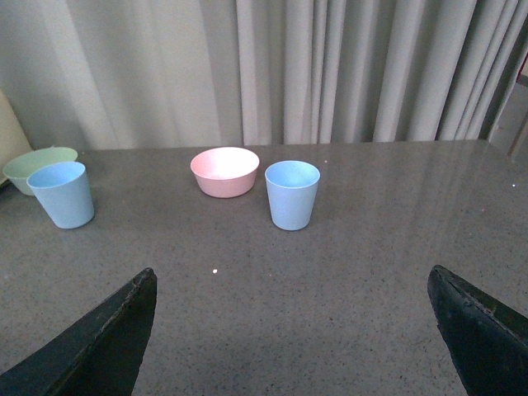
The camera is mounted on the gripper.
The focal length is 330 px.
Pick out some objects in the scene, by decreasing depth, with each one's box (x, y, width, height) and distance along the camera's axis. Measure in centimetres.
- white curtain: [0, 0, 528, 149], 64.9 cm
- pink bowl: [191, 147, 68, 51], 63.1 cm
- green bowl: [2, 147, 76, 49], 60.6 cm
- blue cup: [265, 161, 55, 70], 51.0 cm
- blue cup: [27, 162, 67, 67], 45.5 cm

